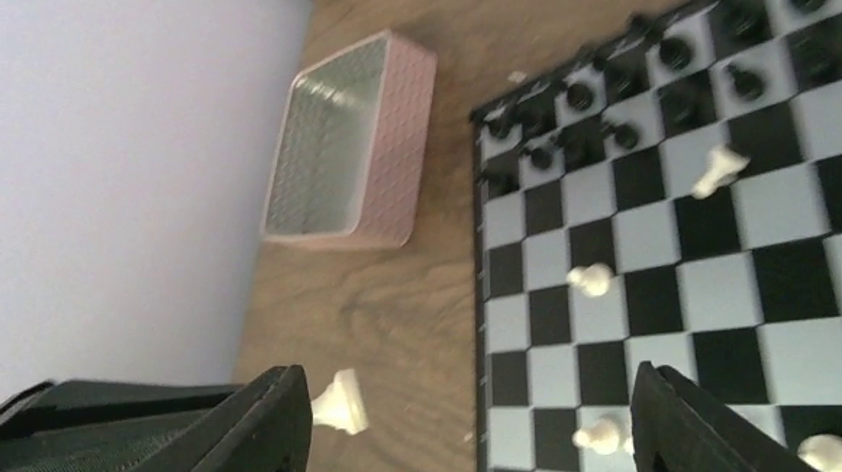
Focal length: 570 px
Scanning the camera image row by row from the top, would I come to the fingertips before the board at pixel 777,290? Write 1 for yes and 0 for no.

0

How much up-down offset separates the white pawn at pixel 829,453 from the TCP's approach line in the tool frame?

3.8 inches down

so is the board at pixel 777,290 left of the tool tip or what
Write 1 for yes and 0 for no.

0

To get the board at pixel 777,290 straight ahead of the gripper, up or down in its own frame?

down

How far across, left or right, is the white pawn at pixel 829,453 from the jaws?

5.1 inches to the right

